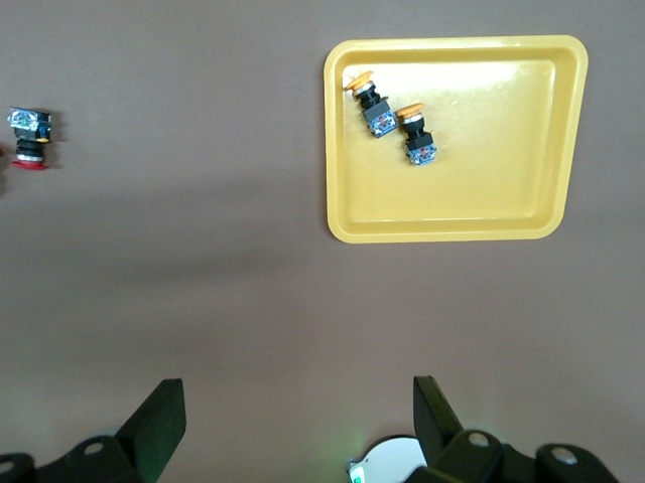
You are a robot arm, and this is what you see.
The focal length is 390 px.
### Say the depth of the point at (57, 155). Use centimetres.
about 54.5 cm

### Looking at this photo, what's the depth of the point at (523, 288) (centimetres)?
about 60.1 cm

### Please tell me the depth of the point at (52, 19) as seen from the camera. Use centimetres.
about 49.5 cm

### Can you estimate how far the point at (89, 220) is from the point at (523, 288) (centimetres)?
about 66.5 cm

### Please report the distance between the lens and the point at (282, 150). Use centimetres.
about 54.2 cm

